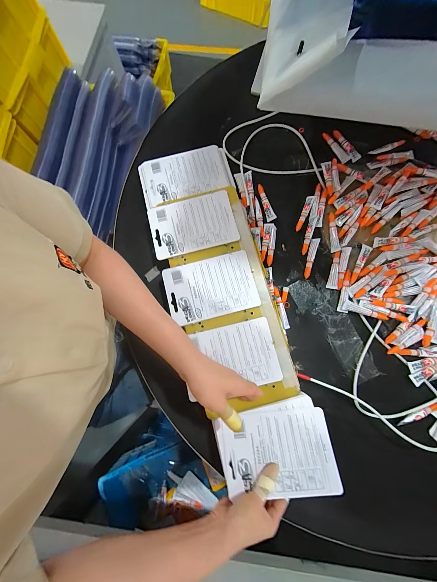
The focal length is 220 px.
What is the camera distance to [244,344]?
1.322ft

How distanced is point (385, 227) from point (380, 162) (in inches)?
6.37

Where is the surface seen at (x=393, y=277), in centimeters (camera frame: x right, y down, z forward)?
(34.4, -2.7, 45.1)

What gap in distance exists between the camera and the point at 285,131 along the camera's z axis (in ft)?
1.742

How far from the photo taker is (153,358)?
45.1 centimetres

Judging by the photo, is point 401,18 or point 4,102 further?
point 4,102

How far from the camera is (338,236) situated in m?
0.473

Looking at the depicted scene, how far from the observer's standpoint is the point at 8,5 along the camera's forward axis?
54.3 centimetres

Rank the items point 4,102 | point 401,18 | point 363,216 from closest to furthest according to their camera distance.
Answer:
point 401,18
point 363,216
point 4,102

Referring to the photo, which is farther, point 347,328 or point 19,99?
point 19,99

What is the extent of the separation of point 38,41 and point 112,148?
35.0cm

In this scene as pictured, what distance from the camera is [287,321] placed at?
0.448 metres

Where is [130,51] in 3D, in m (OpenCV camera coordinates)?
(-0.436, -1.172, 1.055)

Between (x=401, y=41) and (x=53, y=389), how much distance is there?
1.955ft

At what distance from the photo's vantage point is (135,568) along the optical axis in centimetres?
26.2

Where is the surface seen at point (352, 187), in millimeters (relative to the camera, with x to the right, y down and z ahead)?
(289, -224, 490)

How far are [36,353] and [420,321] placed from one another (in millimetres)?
608

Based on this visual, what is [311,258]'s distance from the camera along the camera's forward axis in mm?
471

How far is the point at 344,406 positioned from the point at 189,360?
320mm

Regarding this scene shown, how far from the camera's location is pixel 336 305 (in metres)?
0.457

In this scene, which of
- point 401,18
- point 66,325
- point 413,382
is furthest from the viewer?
point 413,382

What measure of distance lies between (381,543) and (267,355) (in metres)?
0.378
